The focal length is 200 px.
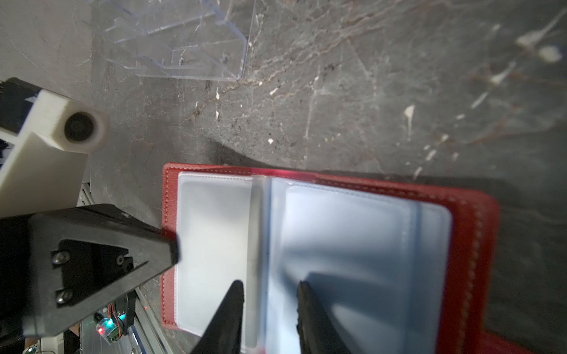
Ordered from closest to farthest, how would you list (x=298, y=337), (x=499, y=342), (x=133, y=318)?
(x=499, y=342)
(x=298, y=337)
(x=133, y=318)

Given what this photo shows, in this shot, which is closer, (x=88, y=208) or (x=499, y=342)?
(x=499, y=342)

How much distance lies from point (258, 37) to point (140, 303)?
1.081 ft

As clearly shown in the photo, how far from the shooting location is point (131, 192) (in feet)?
0.897

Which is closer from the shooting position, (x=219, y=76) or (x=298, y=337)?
(x=298, y=337)

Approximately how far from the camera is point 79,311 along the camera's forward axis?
0.117 metres

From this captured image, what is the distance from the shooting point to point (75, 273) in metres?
0.124

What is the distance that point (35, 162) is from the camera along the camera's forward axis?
0.123m

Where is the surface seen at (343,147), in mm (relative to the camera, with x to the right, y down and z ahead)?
(32, -12, 89)

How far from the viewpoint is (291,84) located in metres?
0.105

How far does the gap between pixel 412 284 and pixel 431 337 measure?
1.7 centimetres

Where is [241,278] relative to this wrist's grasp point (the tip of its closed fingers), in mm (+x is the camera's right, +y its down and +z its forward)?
(-16, 4, 21)

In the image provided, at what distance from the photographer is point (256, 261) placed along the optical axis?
0.109m

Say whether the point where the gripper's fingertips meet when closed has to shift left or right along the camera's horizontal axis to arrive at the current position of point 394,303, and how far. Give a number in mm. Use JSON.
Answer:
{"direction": "right", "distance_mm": 45}

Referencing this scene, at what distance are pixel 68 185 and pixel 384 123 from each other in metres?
0.206

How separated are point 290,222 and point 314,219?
0.014 m

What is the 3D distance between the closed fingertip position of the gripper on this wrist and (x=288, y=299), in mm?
13

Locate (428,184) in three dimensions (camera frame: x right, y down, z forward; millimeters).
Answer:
(55, 3, 70)

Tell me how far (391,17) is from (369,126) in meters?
0.038

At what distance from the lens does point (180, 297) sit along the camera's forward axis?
0.434ft

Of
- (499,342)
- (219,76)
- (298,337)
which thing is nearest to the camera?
(499,342)

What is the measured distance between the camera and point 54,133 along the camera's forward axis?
0.403ft

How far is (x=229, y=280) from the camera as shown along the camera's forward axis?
11.9cm

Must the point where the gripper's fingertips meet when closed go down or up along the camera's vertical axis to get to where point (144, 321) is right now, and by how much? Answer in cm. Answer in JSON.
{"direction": "down", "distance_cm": 12.6}

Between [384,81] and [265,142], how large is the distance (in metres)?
0.064

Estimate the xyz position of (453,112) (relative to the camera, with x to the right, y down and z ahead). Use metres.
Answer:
(0.060, -0.020, 0.066)

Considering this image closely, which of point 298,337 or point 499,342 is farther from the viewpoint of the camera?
point 298,337
